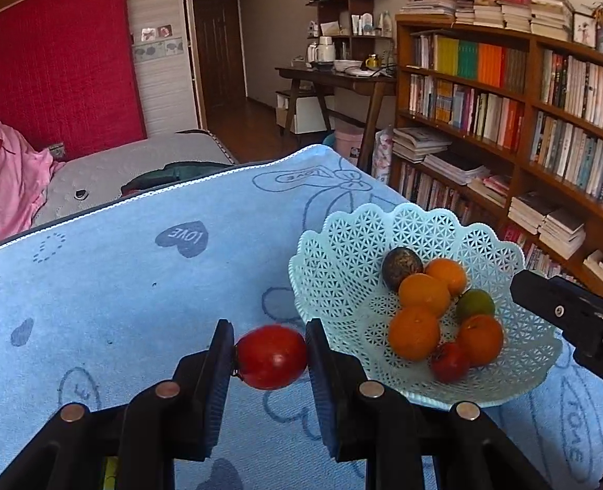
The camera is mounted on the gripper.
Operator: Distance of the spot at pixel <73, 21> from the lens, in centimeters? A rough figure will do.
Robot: 172 centimeters
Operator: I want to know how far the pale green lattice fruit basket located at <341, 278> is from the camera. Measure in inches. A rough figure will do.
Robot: 11 inches
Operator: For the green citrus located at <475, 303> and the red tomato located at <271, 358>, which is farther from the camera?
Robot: the green citrus
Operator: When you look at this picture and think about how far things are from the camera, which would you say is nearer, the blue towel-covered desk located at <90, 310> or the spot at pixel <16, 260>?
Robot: the blue towel-covered desk located at <90, 310>
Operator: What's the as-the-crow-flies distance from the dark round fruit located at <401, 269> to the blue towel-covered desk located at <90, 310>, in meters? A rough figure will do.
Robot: 0.29 meters
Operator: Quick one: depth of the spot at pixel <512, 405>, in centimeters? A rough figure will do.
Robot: 18 centimeters
